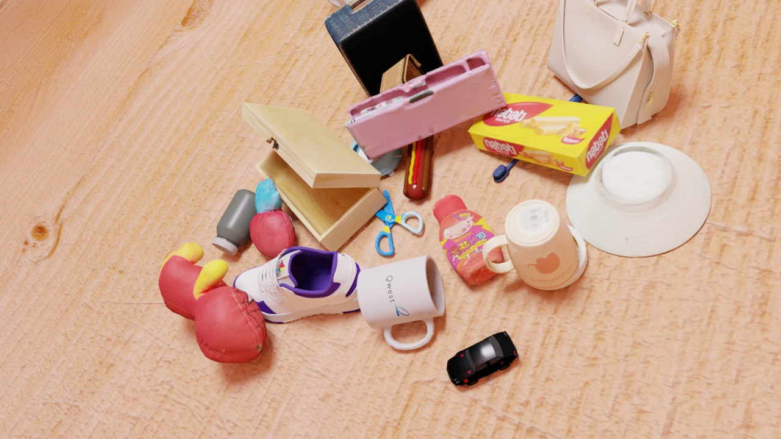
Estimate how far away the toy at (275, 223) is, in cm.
92.3
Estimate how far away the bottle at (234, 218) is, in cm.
97.0
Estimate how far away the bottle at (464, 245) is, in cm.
78.7
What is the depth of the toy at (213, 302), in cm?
84.4
